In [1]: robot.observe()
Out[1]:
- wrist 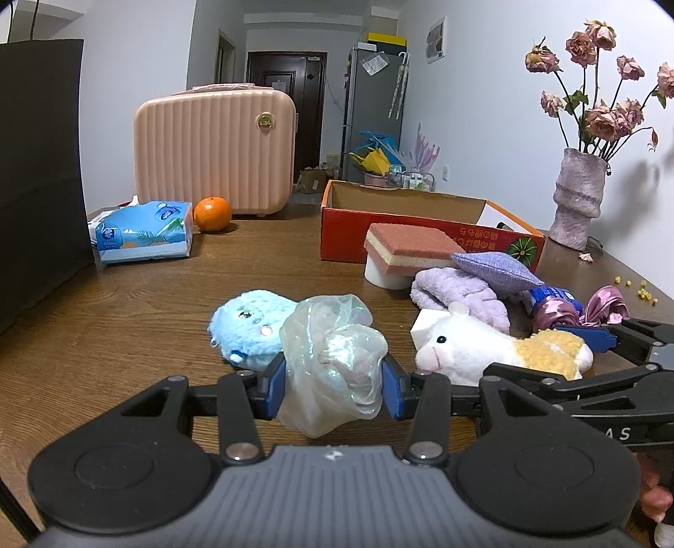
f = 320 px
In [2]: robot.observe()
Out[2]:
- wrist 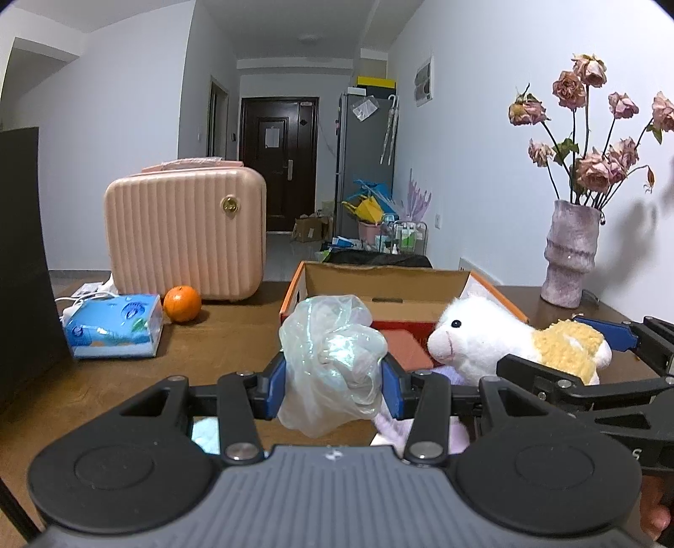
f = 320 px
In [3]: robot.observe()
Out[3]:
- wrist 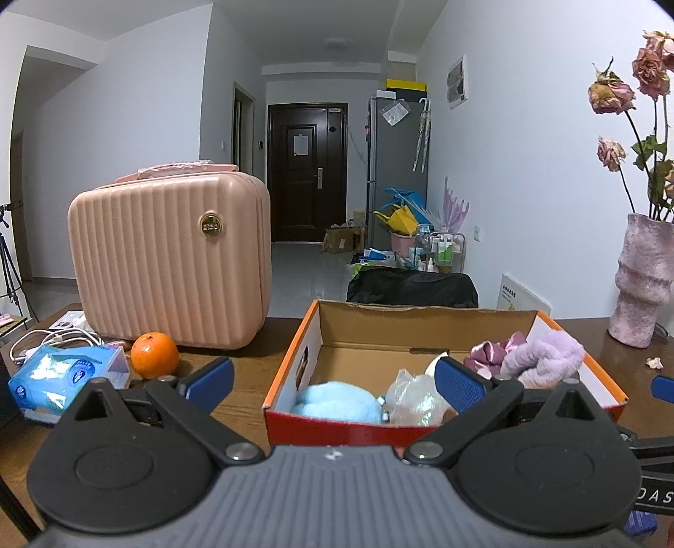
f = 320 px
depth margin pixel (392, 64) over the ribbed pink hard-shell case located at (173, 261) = 102.3 inches
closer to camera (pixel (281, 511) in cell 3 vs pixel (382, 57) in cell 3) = pixel (281, 511) in cell 3
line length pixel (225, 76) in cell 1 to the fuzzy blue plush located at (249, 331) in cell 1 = 163.2 inches
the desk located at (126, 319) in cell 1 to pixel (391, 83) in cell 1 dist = 122.9 inches
